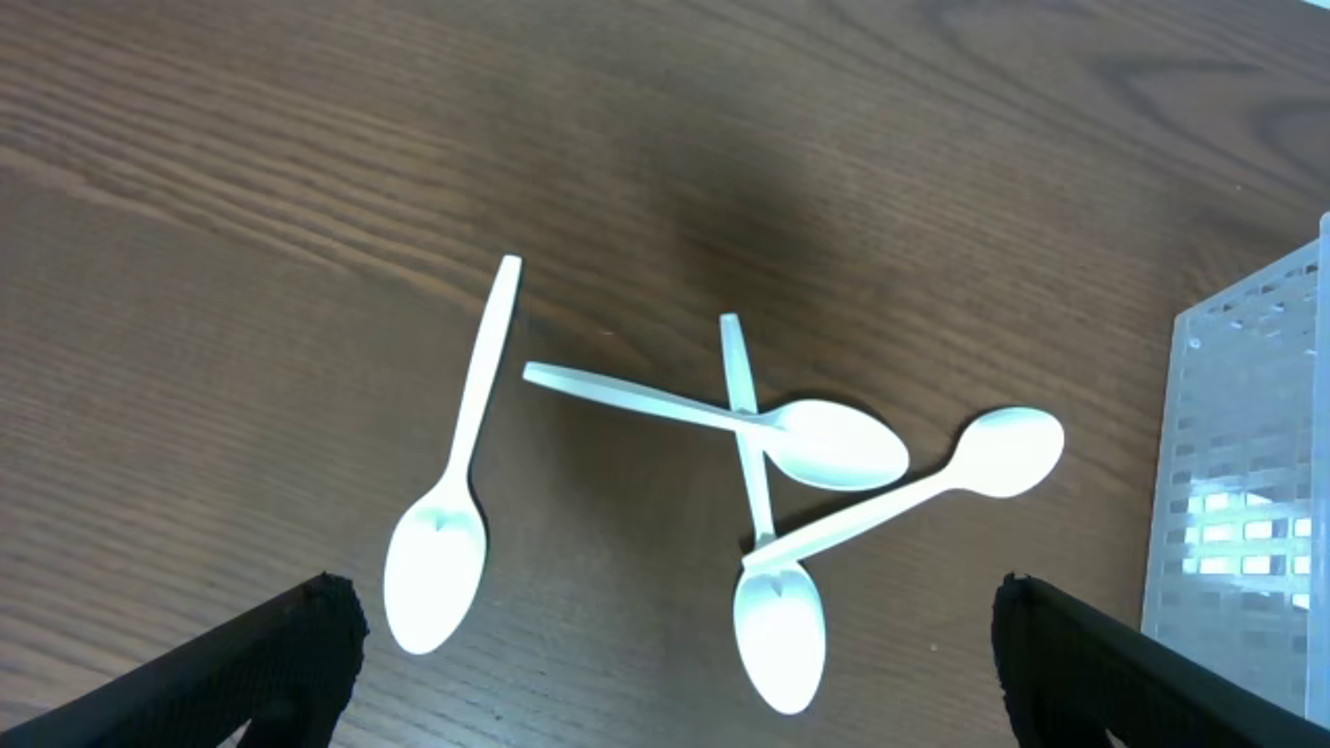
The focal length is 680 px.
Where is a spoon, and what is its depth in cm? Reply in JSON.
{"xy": [437, 549], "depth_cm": 26.5}
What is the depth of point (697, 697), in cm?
26.7
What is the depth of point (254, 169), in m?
0.31
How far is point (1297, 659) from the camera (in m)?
0.22
